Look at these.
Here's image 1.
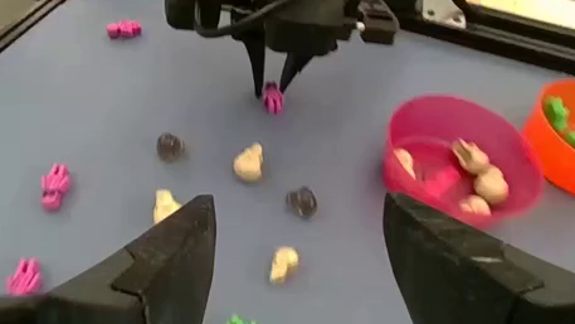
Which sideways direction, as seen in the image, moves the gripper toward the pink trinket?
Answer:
Left
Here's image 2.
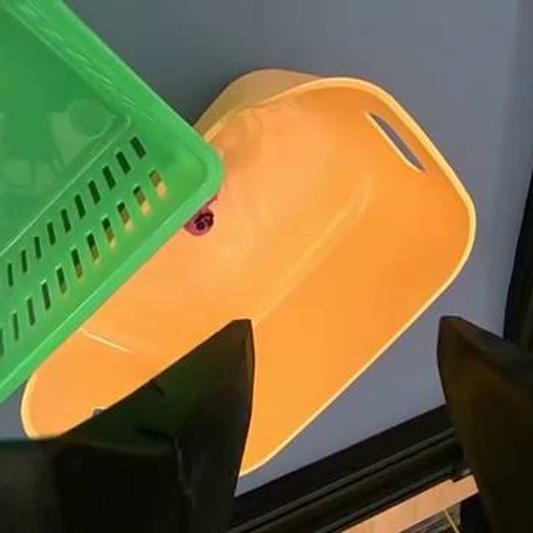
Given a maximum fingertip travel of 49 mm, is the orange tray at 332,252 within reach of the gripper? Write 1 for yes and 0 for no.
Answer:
0
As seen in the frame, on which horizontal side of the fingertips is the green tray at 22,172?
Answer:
Left
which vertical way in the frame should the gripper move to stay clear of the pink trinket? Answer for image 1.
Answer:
Up
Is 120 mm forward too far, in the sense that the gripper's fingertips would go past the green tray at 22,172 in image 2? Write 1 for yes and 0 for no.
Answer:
1
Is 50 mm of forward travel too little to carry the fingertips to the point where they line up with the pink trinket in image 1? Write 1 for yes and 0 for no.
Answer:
1
